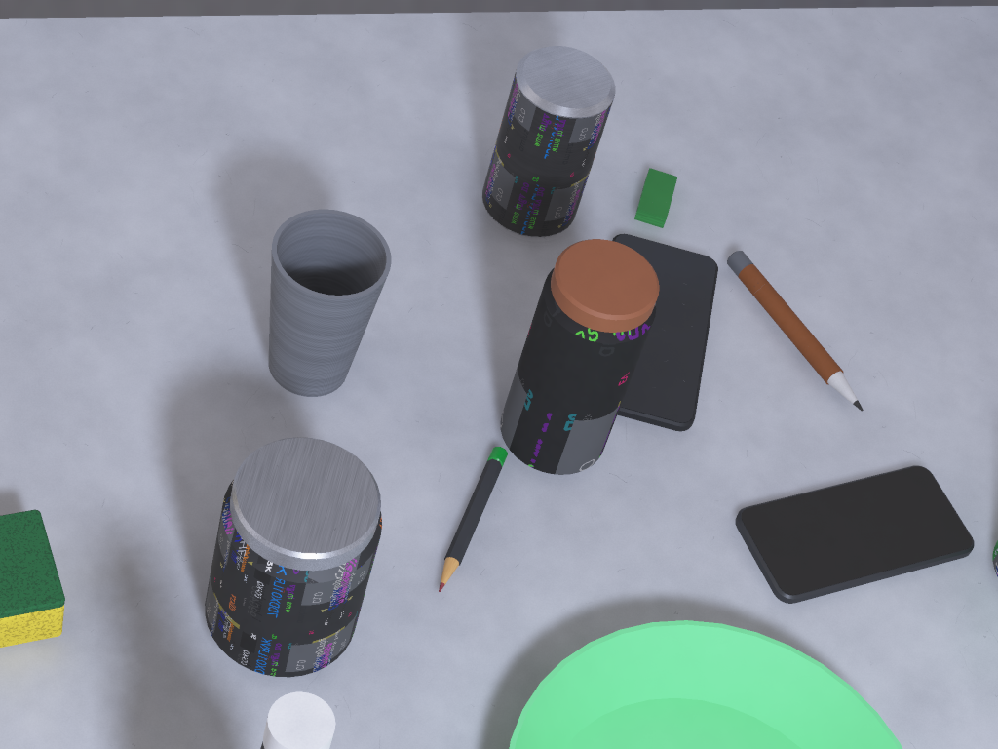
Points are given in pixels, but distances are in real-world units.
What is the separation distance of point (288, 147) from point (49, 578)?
41.3 cm

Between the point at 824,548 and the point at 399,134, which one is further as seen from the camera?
the point at 399,134

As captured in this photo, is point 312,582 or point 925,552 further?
point 925,552

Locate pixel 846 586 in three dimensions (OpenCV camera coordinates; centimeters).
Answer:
(21.4, 13.0, 138.0)

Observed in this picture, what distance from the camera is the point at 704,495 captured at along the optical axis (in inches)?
55.48

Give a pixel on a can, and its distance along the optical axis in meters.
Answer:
(548, 140), 1.447 meters

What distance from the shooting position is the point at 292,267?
137.3 cm

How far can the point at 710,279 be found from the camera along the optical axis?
1.52 meters

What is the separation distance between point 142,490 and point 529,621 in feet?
0.79

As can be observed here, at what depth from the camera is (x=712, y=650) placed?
129.6cm

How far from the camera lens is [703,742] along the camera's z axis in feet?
4.23

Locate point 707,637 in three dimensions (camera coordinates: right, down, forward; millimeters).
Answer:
(120, 151, 1292)

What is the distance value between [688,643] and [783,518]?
0.14 metres

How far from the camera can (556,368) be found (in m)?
1.32

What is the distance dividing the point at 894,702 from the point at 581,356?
28.1cm

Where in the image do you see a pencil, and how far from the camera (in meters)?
[473,513], 1.352 meters

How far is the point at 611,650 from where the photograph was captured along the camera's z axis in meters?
1.27

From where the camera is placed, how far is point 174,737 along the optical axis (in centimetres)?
122.7

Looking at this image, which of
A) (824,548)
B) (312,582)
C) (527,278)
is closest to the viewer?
(312,582)
